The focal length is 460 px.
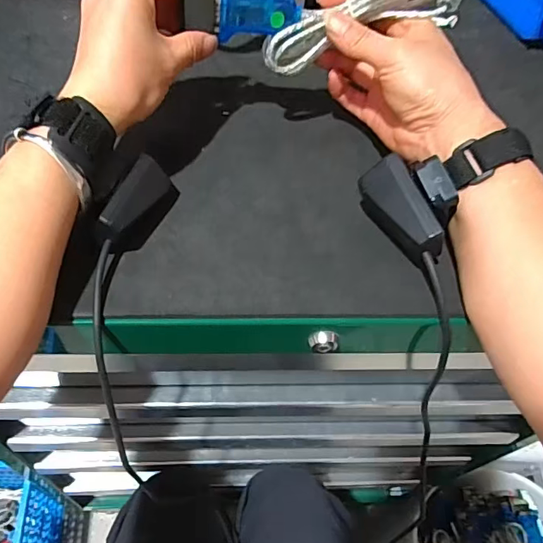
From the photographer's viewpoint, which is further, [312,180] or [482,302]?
[312,180]

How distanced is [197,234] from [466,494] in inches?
27.98

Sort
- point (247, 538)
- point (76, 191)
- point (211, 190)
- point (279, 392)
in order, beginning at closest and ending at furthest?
point (76, 191) < point (211, 190) < point (279, 392) < point (247, 538)

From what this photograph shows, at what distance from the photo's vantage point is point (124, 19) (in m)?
0.295

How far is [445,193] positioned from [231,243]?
0.139 metres

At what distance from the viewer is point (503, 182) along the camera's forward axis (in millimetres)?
311

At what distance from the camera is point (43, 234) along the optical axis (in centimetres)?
24.8

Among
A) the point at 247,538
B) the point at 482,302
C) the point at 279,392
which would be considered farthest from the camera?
the point at 247,538

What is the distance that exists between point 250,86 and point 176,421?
0.349 meters

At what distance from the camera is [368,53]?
353 mm

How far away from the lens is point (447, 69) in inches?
13.24

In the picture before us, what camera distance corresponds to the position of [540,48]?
55.3 cm

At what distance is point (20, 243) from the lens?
9.28 inches

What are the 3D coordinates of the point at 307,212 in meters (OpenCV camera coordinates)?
(0.024, -0.041, 0.356)

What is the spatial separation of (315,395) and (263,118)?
25.3 centimetres

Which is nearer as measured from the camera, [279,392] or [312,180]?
[312,180]

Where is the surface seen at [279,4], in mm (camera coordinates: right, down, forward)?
(1, -185, 361)

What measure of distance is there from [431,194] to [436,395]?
0.243 metres

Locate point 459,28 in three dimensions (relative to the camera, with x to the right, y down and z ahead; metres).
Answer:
(0.196, -0.256, 0.573)

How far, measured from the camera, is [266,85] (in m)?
0.461

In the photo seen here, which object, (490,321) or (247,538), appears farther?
(247,538)

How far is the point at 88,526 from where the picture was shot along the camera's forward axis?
913 mm

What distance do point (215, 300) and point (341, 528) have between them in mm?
412
